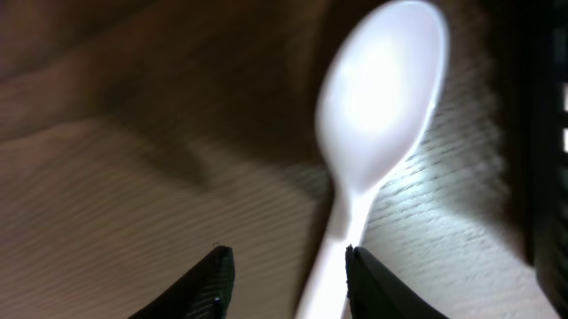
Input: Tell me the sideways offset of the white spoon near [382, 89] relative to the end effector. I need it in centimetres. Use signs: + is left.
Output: -3
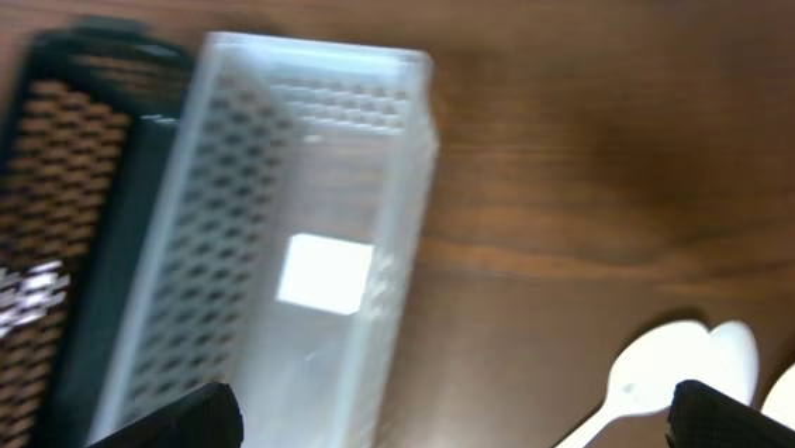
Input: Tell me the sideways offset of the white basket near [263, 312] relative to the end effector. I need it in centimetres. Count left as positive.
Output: 12
